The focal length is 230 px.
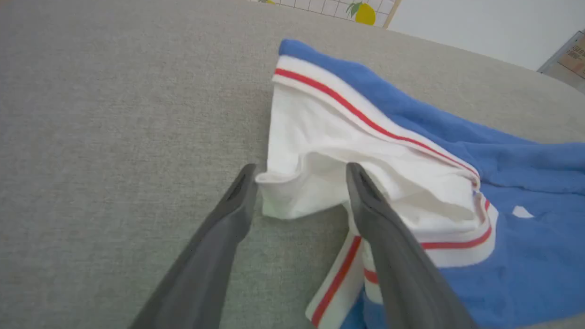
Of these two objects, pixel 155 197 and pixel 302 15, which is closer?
pixel 155 197

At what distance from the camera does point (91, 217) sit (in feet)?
0.40

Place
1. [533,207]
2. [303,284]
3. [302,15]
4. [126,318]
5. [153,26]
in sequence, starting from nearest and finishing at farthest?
[126,318] < [303,284] < [533,207] < [153,26] < [302,15]

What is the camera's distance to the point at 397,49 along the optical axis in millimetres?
301

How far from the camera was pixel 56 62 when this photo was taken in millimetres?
172

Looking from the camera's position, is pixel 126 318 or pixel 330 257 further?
pixel 330 257

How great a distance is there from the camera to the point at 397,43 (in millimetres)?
311

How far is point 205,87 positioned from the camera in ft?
0.61

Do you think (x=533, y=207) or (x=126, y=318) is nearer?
(x=126, y=318)

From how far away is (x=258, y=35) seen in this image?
0.24 meters

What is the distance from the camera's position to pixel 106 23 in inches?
8.24

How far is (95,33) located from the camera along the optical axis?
0.20m

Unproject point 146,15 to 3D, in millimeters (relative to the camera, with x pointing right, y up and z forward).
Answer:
(-150, 153, 226)

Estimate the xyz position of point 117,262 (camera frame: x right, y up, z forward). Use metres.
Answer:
(-0.087, -0.049, 0.114)

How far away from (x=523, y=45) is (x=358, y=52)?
1.43 m

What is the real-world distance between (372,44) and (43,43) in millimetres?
338

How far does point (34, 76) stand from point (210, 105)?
0.13m

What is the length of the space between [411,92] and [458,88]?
8.2 centimetres

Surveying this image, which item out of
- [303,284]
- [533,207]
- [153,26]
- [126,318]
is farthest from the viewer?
[153,26]

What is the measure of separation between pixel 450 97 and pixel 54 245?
0.36 meters

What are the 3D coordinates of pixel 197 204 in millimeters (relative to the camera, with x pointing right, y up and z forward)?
(-56, -24, 137)

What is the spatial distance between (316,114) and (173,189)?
4.21 inches

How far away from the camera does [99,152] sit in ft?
0.46
